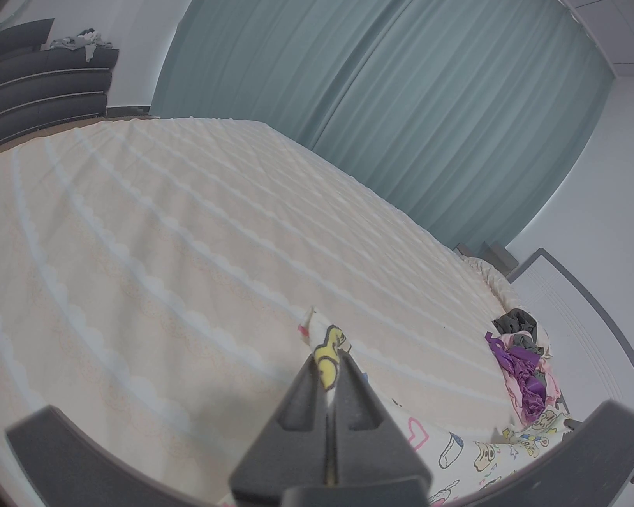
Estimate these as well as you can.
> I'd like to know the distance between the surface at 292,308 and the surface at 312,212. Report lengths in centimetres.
Roughly 26.9 centimetres in a straight line.
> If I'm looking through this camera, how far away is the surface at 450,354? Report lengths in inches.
Roughly 12.7 inches from the viewpoint.
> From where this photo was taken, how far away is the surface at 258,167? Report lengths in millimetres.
It's roughly 490 millimetres from the lens.
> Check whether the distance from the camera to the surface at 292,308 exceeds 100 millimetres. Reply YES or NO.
YES
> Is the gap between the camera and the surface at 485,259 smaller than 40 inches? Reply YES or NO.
NO
